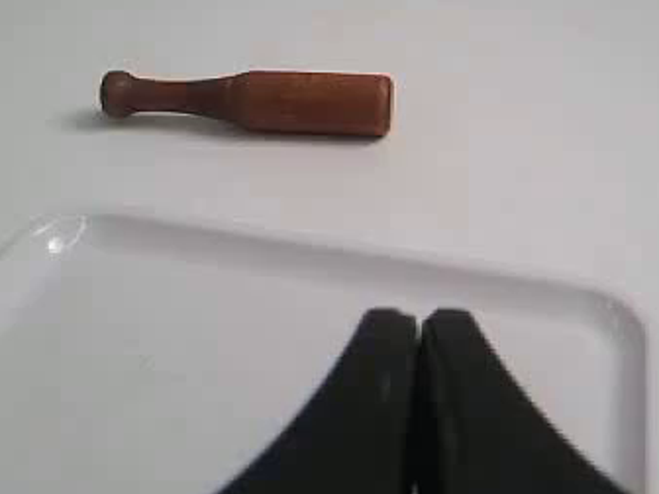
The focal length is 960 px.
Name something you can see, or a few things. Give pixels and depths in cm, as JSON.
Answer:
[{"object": "tray", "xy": [75, 377], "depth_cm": 36.7}]

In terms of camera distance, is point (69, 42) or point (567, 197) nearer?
point (567, 197)

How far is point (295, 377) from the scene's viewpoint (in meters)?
0.365

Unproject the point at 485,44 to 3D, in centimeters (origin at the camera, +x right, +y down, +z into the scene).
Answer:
(9.4, -12.3, 57.3)

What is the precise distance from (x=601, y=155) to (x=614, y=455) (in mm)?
190

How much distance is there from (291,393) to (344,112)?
16.9cm

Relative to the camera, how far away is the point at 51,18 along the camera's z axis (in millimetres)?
596

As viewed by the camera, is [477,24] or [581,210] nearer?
[581,210]

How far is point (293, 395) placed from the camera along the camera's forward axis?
35.8 cm

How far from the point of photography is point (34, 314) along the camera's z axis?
0.393 metres

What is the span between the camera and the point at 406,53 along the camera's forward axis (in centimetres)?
56.4

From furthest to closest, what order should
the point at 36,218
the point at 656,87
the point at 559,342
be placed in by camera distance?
the point at 656,87, the point at 36,218, the point at 559,342

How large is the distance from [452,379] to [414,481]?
0.047 ft

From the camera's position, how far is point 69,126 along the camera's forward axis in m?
0.500

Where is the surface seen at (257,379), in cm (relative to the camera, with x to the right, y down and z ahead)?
(-2.6, 4.8, 36.4)

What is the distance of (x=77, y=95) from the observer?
0.525 meters

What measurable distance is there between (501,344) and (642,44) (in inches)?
11.22

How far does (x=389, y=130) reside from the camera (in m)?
0.495
